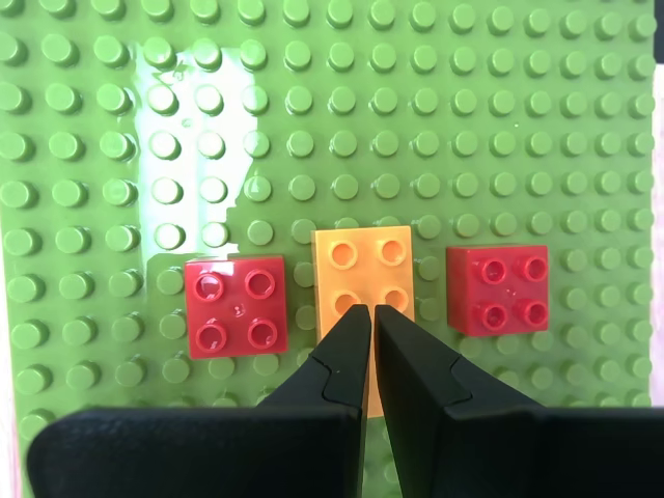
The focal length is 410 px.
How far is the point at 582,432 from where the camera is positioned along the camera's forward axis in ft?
0.115

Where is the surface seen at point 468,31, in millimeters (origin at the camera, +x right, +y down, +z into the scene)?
(51, -85, 159)

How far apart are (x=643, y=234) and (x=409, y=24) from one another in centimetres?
13.5

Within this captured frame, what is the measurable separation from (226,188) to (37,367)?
0.303 ft

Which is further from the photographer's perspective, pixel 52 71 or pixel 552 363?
pixel 552 363

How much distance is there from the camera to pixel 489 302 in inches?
5.78

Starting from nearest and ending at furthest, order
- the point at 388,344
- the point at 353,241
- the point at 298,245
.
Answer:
1. the point at 388,344
2. the point at 353,241
3. the point at 298,245

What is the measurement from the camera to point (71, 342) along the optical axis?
0.471 feet

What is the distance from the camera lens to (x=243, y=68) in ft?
0.486

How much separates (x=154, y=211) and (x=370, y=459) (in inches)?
5.03

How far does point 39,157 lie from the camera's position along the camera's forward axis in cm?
14.0

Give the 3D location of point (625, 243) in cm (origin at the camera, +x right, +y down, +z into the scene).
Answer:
(12.4, -0.2, 17.6)

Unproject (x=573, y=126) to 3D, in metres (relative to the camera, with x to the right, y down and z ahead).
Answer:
(0.097, -0.051, 0.168)

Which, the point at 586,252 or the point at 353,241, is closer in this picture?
the point at 353,241

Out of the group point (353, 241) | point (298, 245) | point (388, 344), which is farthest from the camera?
point (298, 245)

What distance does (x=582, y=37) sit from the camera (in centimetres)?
16.7

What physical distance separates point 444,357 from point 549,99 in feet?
0.447

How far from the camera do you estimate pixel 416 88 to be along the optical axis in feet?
0.518

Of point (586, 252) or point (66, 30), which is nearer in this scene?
point (66, 30)

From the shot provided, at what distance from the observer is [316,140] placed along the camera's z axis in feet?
0.504

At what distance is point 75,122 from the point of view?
14.1 cm

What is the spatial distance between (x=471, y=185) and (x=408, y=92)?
43 millimetres

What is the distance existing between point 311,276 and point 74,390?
95 mm
